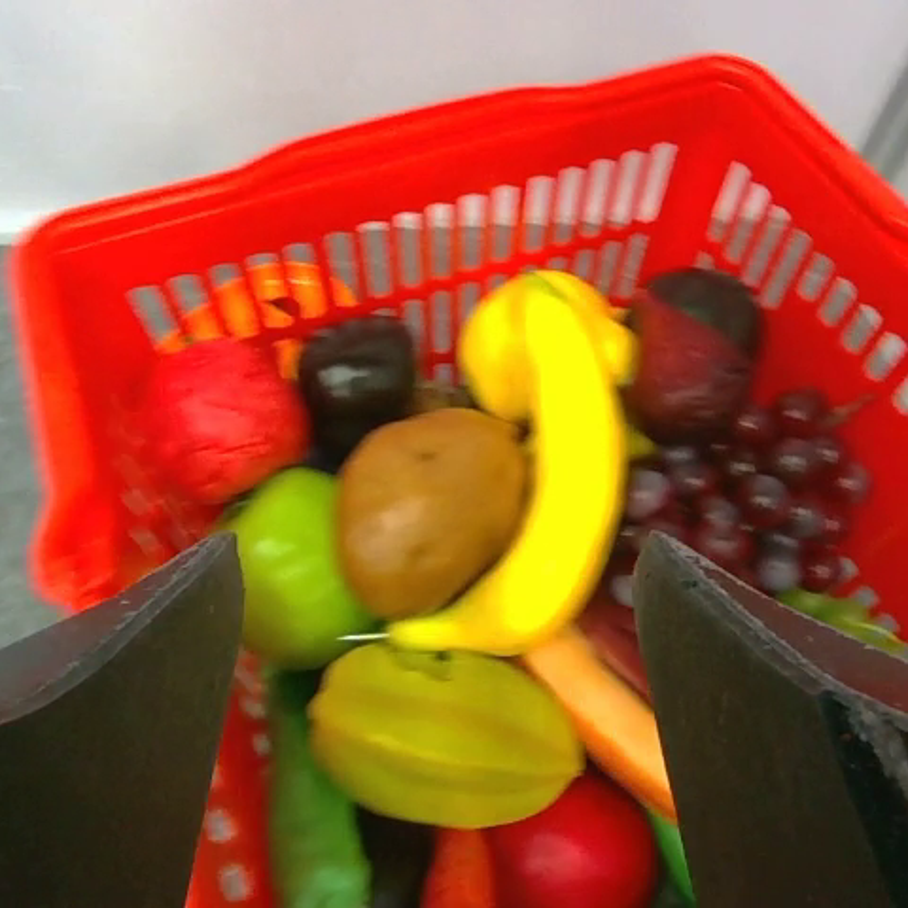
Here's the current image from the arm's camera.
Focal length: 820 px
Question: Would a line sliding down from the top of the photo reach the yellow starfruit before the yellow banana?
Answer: No

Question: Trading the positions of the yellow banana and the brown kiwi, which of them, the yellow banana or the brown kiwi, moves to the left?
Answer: The yellow banana

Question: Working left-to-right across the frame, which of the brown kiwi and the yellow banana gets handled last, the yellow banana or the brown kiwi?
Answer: The yellow banana

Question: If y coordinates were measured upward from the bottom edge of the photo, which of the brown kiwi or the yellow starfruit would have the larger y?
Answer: The brown kiwi

